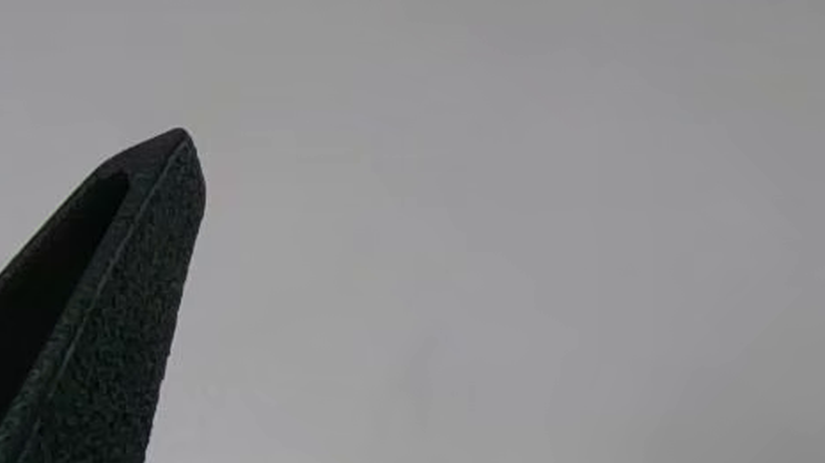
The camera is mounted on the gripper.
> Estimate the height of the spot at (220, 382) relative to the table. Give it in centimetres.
0.0
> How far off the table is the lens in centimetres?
21.7
